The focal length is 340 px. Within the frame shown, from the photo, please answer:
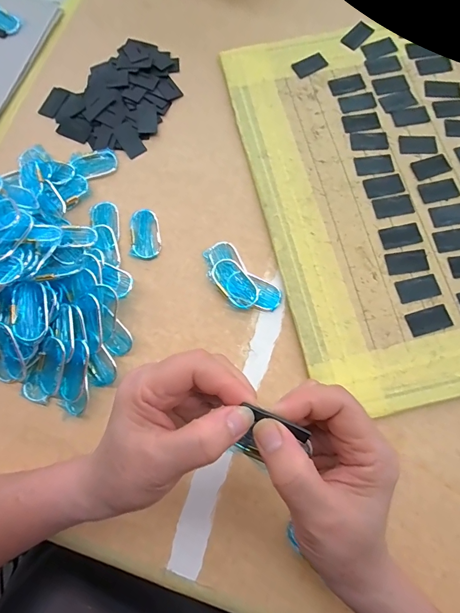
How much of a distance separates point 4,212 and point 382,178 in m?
0.395

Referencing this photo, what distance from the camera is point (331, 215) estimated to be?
1.218ft

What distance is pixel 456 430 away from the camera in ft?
1.037

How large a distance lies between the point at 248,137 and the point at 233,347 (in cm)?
25.0

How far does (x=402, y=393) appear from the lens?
31.7 cm

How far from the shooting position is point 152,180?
39.8 centimetres

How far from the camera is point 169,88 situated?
43.0 cm

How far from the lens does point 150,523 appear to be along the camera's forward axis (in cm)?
29.9

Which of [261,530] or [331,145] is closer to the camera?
[261,530]

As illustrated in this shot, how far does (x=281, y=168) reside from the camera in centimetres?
39.0

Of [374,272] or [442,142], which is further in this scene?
[442,142]

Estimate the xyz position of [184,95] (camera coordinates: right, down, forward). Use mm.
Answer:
(-57, -266, 430)

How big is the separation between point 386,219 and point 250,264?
155 mm

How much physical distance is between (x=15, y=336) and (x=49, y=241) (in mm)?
96

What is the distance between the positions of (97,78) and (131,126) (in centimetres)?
8.8

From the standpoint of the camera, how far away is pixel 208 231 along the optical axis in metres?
0.377

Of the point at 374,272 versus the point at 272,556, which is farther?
the point at 374,272

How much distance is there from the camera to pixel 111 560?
291mm

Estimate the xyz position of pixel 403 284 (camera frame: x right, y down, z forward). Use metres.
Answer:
(0.177, -0.023, 0.348)

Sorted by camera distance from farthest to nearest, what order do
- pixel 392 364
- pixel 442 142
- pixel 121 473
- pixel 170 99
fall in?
pixel 170 99, pixel 442 142, pixel 392 364, pixel 121 473

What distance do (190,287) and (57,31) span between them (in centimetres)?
41.2

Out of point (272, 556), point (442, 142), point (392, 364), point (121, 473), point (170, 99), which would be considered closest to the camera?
point (121, 473)

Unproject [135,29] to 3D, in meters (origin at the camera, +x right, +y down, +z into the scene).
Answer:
(-0.127, -0.373, 0.458)
